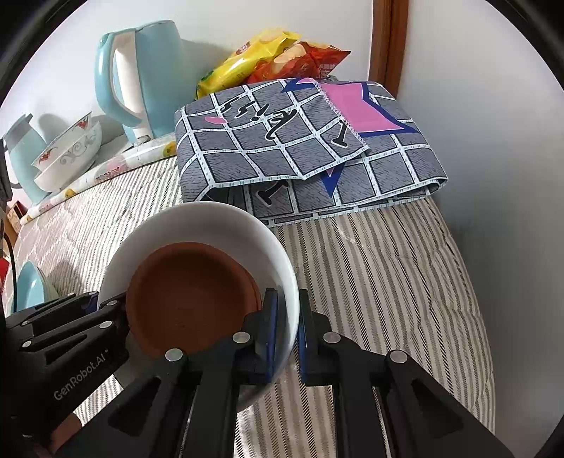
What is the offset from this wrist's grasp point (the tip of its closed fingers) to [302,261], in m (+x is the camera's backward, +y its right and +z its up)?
(-0.040, 0.012, 0.020)

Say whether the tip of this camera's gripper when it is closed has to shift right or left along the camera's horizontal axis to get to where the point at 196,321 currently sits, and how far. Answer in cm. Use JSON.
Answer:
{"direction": "left", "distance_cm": 5.2}

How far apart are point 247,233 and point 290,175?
0.075 metres

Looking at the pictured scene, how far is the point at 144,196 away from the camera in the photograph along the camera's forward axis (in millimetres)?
222

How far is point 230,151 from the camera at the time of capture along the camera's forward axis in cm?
16.9

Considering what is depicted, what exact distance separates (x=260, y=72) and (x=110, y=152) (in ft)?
1.109

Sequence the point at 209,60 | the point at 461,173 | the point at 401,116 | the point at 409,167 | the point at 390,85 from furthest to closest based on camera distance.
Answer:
the point at 390,85 → the point at 209,60 → the point at 461,173 → the point at 401,116 → the point at 409,167

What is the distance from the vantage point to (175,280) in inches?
4.48

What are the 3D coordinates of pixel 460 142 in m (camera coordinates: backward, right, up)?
(-0.230, 0.270, 0.152)

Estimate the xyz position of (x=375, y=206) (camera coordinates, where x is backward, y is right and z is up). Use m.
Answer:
(-0.193, 0.085, 0.032)

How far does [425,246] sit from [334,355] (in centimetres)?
15.3

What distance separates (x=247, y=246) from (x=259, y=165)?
7.7 centimetres

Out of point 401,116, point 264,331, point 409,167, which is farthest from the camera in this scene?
point 401,116

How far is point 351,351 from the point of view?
69 mm

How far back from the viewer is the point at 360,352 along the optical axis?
68 millimetres

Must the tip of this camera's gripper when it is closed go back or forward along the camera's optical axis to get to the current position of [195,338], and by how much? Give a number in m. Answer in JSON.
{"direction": "back", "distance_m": 0.026}

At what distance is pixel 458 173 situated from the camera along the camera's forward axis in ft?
0.833

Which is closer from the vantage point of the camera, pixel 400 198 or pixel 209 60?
pixel 400 198

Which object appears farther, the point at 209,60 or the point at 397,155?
the point at 209,60

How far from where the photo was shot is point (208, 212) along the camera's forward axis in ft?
0.417

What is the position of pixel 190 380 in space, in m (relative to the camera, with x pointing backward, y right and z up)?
(-0.060, -0.035, -0.051)

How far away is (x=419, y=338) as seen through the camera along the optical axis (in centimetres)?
12.9

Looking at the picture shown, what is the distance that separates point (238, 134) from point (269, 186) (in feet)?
0.214

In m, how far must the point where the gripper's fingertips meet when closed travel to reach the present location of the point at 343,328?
0.048

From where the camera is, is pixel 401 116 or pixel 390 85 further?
pixel 390 85

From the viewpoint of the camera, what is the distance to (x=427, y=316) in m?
0.138

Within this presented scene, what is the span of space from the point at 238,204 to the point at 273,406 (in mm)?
160
